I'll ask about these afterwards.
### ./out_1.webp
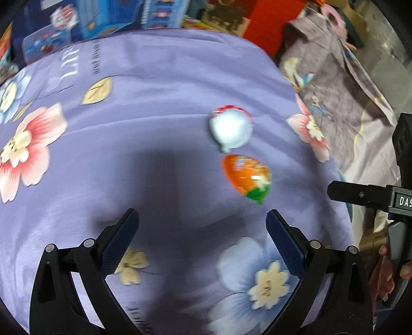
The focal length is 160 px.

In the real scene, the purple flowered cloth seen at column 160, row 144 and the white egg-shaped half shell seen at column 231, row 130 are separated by 8.4 centimetres, point to point.
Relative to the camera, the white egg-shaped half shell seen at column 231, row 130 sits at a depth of 18.0 centimetres.
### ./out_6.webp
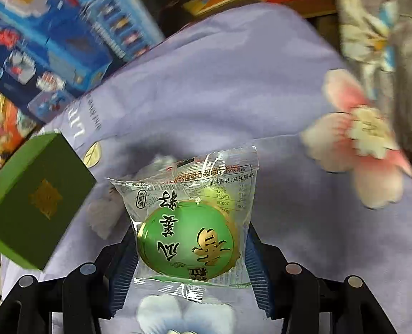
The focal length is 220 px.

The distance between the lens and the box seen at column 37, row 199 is 11.9 centimetres.
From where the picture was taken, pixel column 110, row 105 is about 39.2 centimetres away.
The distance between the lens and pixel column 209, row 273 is 10.0 centimetres.
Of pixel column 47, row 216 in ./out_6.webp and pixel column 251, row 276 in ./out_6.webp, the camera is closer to pixel column 251, row 276 in ./out_6.webp.
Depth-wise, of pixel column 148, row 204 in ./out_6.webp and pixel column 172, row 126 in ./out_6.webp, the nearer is pixel column 148, row 204 in ./out_6.webp.
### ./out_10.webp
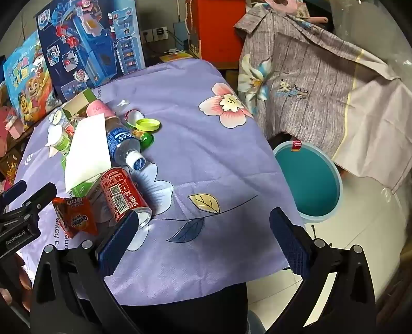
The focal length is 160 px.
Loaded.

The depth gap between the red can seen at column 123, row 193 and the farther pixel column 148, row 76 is 27.6 centimetres.
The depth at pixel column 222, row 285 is 17.9 centimetres.
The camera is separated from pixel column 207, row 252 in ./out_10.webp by 19.8 centimetres.
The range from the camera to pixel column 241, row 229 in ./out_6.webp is 9.6 centimetres.
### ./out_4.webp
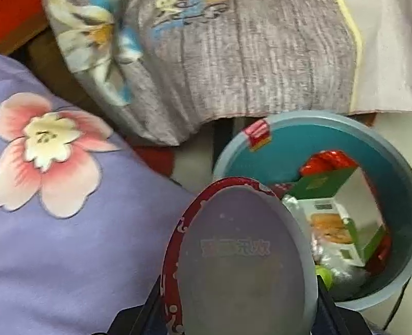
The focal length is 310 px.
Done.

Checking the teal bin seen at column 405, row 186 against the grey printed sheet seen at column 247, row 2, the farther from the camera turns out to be the grey printed sheet.
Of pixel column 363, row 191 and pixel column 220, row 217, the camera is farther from pixel column 363, row 191.
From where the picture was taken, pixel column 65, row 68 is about 51.7 centimetres away.
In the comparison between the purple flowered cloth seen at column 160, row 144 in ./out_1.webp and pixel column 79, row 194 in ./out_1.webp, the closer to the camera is pixel column 79, row 194 in ./out_1.webp.
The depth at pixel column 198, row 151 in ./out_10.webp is 30.2 centimetres.
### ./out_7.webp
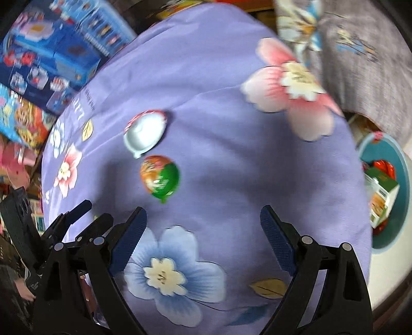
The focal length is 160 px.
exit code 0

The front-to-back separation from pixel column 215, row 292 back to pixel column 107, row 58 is 14.6 centimetres.
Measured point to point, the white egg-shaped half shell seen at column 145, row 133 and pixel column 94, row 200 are 17.1 centimetres apart.
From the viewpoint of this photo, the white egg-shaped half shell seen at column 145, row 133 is 22.3 centimetres away.
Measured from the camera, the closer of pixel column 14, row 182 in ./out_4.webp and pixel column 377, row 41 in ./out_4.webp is pixel column 14, row 182 in ./out_4.webp.
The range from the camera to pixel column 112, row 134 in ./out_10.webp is 25.8 centimetres.
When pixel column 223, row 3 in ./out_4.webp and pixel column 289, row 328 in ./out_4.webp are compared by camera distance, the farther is pixel column 223, row 3 in ./out_4.webp.
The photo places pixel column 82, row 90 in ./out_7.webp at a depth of 30.6 centimetres.
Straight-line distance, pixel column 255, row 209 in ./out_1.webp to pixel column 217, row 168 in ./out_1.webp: 6.7 centimetres.
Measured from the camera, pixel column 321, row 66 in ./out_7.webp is 29.3 centimetres away.
